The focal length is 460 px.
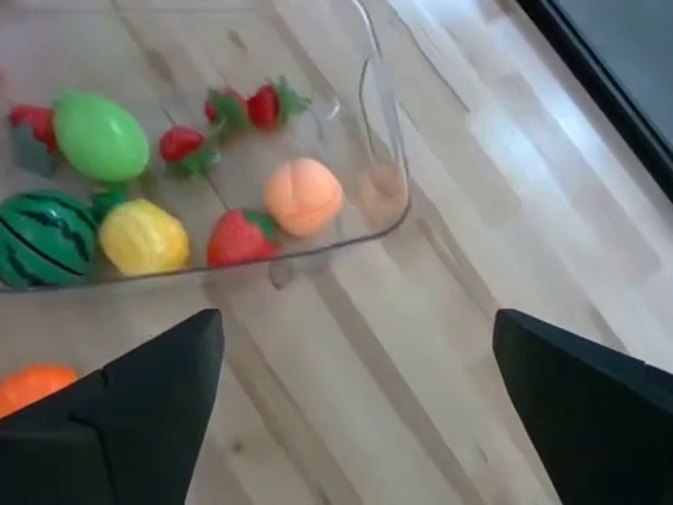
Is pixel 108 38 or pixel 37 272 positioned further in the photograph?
pixel 108 38

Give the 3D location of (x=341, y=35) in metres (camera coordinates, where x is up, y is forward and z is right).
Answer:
(0.192, 0.403, 0.004)

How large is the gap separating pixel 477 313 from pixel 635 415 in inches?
11.90

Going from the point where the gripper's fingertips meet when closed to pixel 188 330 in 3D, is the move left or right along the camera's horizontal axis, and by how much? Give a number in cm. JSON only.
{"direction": "left", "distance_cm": 3.9}

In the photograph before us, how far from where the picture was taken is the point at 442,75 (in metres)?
0.415

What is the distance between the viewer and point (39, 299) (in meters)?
0.297

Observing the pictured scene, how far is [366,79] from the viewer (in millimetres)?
397

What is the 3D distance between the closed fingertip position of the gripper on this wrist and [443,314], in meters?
0.257

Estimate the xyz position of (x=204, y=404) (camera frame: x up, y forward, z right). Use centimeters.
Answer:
(-3.1, 9.2, -2.7)

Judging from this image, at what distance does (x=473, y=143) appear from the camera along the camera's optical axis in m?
0.402

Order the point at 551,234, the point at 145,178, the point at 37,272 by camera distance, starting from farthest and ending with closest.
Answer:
the point at 551,234 > the point at 145,178 > the point at 37,272

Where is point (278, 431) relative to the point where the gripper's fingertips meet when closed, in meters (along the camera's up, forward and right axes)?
(-0.102, 0.198, -0.048)

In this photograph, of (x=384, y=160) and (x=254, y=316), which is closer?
(x=254, y=316)

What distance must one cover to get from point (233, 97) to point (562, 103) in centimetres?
31.1

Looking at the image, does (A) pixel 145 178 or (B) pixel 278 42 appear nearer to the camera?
(A) pixel 145 178

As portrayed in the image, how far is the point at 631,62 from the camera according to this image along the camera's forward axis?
1542 millimetres

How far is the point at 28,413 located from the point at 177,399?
0.023 m

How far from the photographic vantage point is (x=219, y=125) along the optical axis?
334 millimetres

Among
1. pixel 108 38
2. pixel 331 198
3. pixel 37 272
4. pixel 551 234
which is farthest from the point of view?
pixel 551 234

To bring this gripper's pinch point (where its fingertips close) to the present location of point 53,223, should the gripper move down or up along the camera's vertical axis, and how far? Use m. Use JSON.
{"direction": "up", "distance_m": 0.035}

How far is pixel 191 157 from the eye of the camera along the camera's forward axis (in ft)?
1.048

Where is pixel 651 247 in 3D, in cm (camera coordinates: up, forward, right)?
(0.4, 41.3, 28.4)

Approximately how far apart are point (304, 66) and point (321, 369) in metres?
0.249

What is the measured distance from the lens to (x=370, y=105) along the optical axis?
39.1cm

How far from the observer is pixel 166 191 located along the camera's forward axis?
0.332 meters

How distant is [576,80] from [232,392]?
426mm

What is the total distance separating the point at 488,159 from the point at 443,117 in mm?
54
